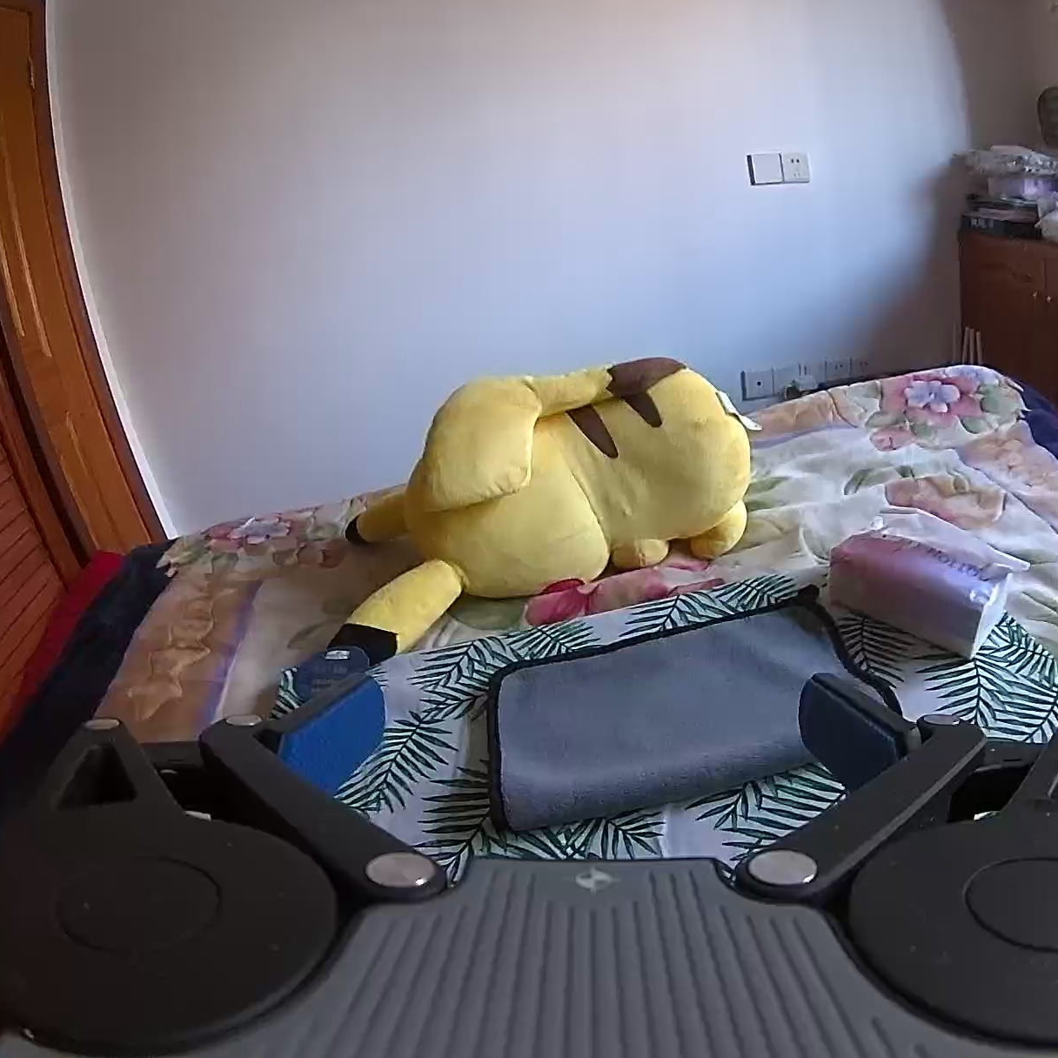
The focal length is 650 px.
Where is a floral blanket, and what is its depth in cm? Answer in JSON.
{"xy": [258, 592], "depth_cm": 69.2}
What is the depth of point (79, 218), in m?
1.15
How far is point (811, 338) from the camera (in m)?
1.59
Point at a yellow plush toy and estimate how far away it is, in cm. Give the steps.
Position in the image: (539, 482)
Edges: (492, 379), (553, 582)
Apparent span = √((553 - 492)² + (582 - 379)²) = 212 px
Real span ≈ 21.1 cm
Depth = focal length × real span / apparent span = 650 × 21.1 / 212 = 64.7 cm
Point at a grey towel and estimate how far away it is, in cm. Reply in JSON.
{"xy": [688, 714], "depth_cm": 44.1}
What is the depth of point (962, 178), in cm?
140.4
